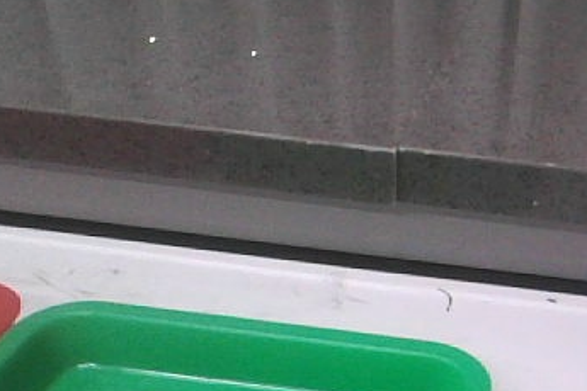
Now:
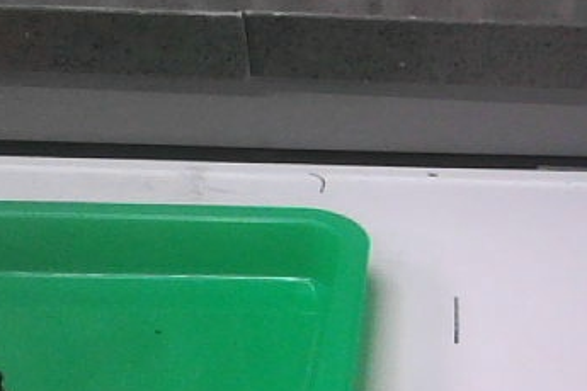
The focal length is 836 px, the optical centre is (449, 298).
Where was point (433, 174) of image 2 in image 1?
[552, 299]
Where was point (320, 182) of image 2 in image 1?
[447, 300]
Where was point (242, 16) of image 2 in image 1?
[396, 152]
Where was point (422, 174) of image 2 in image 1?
[542, 298]
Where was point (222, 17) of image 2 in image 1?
[378, 152]
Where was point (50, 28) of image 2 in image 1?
[227, 147]
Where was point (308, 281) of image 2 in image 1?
out of view
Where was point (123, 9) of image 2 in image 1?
[291, 137]
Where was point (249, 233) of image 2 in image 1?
[382, 362]
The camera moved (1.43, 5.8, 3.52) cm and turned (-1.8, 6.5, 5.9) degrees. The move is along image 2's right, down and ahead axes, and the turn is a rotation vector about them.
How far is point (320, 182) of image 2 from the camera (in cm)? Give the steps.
In image 1: (447, 300)
Lens distortion: small
With the camera's turn undone = (447, 300) rotated by (1.8, -6.5, -5.9) degrees = (351, 279)
Parallax in y = 279 − 182 = 97 px
Pixels from centre = 279 − 298 = -19 px
Depth = (focal length × move down − pixels from centre × move ahead) ÷ parallax = (836 × 5.8 − (-19) × 3.52) ÷ 97 = (4848.8 − (-66.88)) ÷ 97 = 4915.68 ÷ 97 = 50.7 cm
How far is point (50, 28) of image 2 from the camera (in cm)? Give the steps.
In image 1: (227, 147)
Lens distortion: small
With the camera's turn undone = (227, 147) rotated by (1.8, -6.5, -5.9) degrees = (104, 143)
Parallax in y = 143 − 28 = 115 px
Pixels from centre = 143 − 298 = -155 px
Depth = (focal length × move down − pixels from centre × move ahead) ÷ parallax = (836 × 5.8 − (-155) × 3.52) ÷ 115 = (4848.8 − (-545.6)) ÷ 115 = 5394.4 ÷ 115 = 46.9 cm
